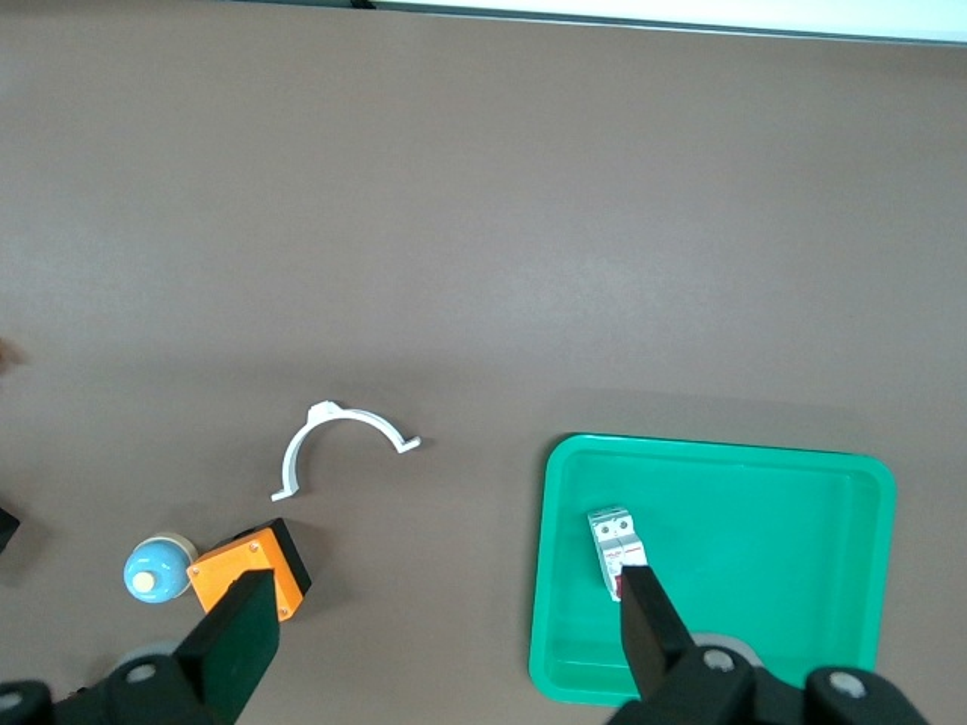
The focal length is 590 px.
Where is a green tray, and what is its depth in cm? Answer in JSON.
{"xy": [766, 539], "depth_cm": 57.5}
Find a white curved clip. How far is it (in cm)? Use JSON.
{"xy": [327, 411], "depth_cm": 55.6}
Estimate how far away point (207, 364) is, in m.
0.567
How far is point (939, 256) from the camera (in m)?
0.556
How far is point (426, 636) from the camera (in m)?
0.587
